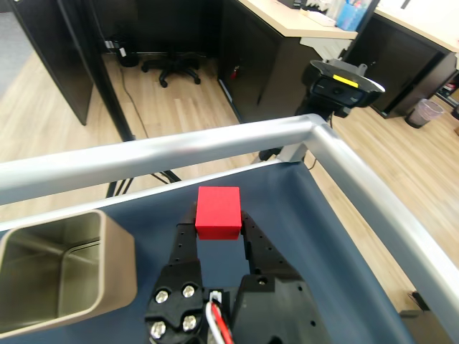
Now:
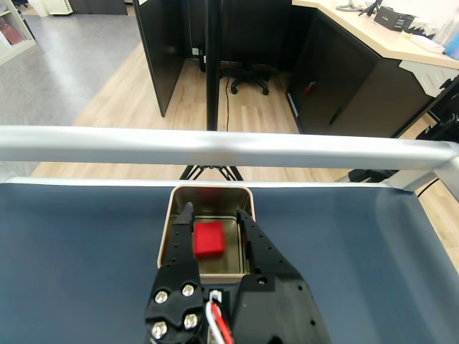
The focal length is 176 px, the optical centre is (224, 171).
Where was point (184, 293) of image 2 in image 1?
on the gripper
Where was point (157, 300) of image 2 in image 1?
on the gripper
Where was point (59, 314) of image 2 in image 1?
out of view
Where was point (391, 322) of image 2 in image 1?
hidden
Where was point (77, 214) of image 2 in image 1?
out of view
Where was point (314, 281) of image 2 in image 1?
hidden
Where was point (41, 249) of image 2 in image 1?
out of view
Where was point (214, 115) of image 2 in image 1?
[125, 116]
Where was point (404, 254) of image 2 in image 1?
[293, 221]
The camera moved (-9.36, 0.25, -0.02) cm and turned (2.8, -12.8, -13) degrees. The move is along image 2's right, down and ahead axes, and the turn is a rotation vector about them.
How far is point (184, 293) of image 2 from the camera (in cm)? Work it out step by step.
In image 1: it moves with the camera, so can't triangulate
Estimated depth ≈ 7.7 cm
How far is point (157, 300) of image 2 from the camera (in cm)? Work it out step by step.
In image 1: it moves with the camera, so can't triangulate
Estimated depth ≈ 7.4 cm
